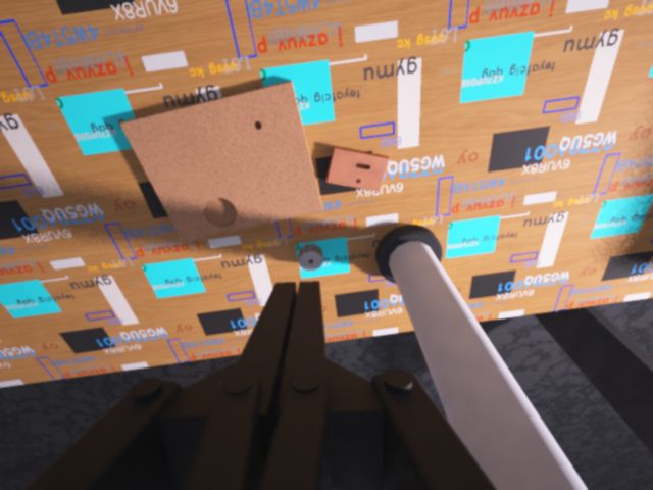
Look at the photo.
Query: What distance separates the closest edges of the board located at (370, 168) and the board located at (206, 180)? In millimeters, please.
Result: Approximately 12mm.
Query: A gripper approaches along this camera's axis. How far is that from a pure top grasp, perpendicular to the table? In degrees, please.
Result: Approximately 32°.
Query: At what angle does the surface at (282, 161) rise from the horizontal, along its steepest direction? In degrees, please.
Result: Approximately 0°.
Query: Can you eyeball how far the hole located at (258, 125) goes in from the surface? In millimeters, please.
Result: Approximately 7mm.
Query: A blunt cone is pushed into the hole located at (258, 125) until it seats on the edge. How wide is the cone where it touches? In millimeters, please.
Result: Approximately 8mm.
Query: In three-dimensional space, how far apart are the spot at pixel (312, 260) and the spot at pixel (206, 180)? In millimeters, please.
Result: Approximately 167mm.
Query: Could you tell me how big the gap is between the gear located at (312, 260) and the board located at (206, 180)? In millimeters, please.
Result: Approximately 48mm.
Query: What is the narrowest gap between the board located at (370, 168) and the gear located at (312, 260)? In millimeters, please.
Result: Approximately 93mm.
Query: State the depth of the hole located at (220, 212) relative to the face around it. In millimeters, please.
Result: Approximately 8mm.
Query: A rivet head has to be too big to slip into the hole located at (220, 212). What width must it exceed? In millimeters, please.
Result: Approximately 40mm.
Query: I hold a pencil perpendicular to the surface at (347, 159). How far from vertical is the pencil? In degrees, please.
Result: Approximately 0°.
